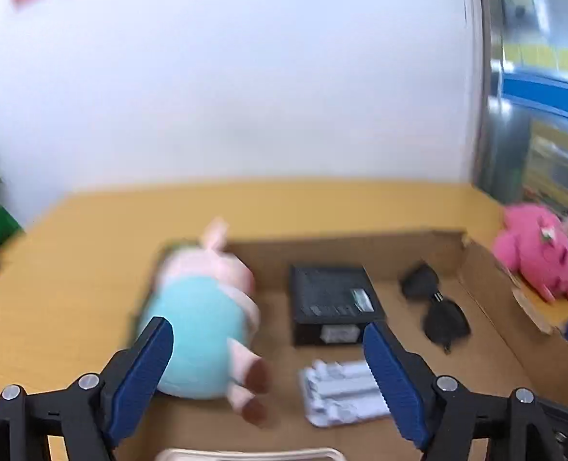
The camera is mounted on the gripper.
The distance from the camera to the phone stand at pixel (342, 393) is 22.7 cm.
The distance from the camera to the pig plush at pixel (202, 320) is 21.3 cm.
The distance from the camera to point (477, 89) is 76.9 cm.
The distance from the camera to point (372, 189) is 79.1 cm.
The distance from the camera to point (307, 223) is 58.5 cm.
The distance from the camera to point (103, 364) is 25.9 cm.
